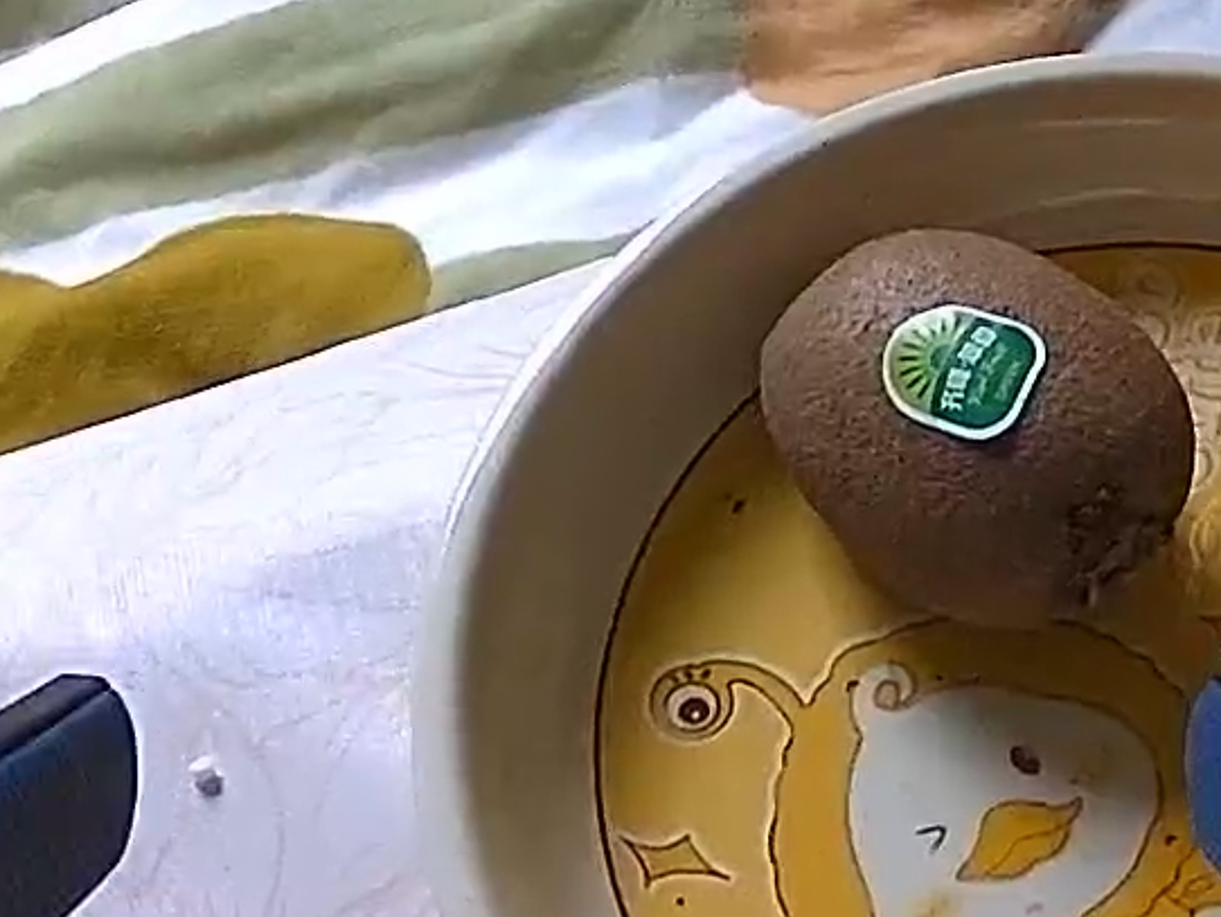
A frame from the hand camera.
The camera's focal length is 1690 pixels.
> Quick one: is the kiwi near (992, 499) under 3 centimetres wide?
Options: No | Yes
No
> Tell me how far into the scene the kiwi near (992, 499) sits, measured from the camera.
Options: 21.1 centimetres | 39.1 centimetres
21.1 centimetres
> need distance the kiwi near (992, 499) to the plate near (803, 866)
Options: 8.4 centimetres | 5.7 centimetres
5.7 centimetres
